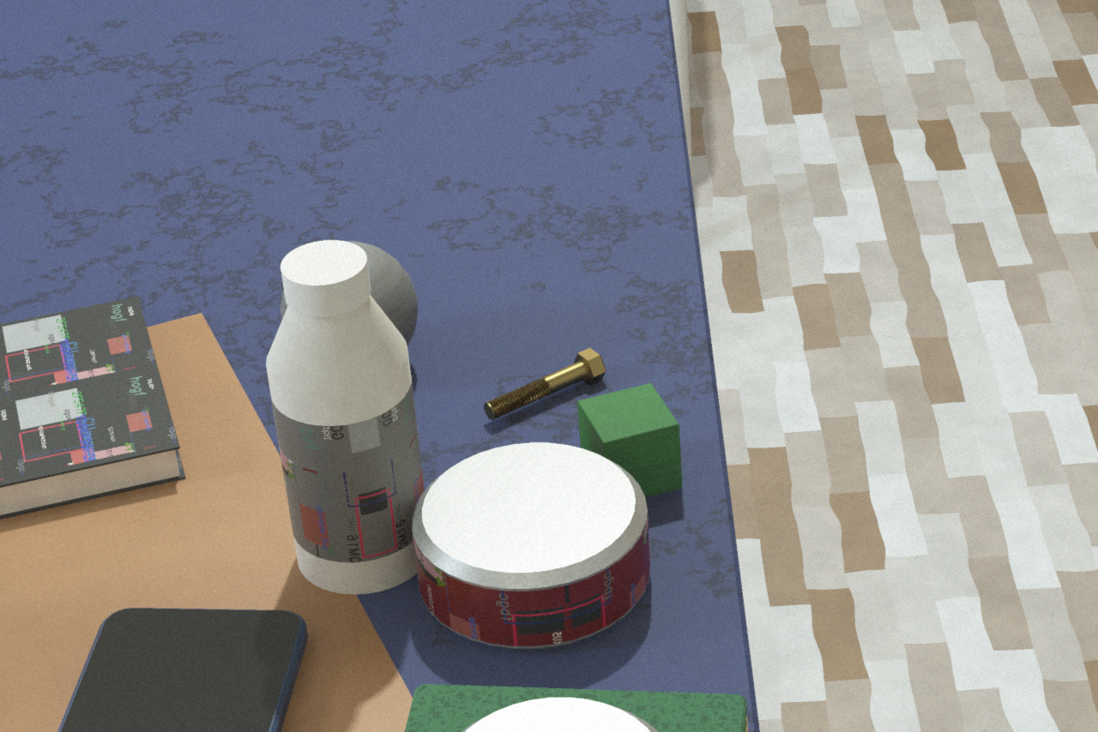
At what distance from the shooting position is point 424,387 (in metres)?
0.982

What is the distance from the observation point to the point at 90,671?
83.3cm

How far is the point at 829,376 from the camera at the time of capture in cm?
236.9

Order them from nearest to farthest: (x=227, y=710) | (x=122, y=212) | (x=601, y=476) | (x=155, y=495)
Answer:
(x=227, y=710) → (x=601, y=476) → (x=155, y=495) → (x=122, y=212)

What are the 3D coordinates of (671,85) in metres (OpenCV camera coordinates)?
(0.062, -0.141, 1.193)

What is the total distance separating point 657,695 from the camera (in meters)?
0.755

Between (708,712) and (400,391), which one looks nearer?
(708,712)

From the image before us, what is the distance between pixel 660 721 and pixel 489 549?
0.114m

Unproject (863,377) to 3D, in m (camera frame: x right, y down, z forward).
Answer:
(0.313, 0.012, 2.364)

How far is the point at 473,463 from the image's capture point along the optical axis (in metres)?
0.876

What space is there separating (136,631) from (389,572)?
94mm

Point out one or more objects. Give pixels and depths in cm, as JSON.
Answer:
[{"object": "bolt", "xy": [549, 384], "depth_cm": 96.2}, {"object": "cube", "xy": [634, 435], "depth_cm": 89.2}]

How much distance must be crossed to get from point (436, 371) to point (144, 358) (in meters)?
0.121

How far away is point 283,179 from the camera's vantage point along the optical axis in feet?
3.736

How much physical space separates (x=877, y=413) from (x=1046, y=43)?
83.0 centimetres

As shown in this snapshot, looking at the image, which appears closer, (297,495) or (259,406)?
(297,495)

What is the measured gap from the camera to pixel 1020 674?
1.985 m

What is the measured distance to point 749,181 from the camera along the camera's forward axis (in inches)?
106.56
